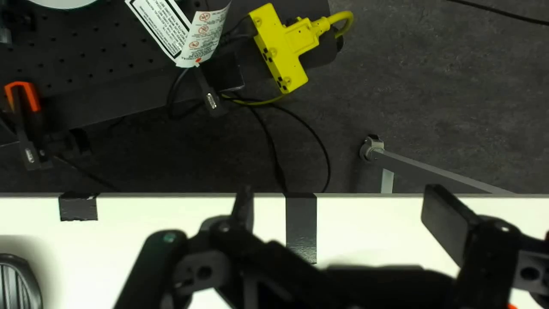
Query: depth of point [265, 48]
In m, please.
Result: The depth at point [265, 48] is 0.398 meters.
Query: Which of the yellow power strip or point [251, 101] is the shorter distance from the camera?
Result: Out of the yellow power strip and point [251, 101], closest to the camera is the yellow power strip.
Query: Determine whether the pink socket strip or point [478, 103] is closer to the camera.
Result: I can't find the pink socket strip in this picture.
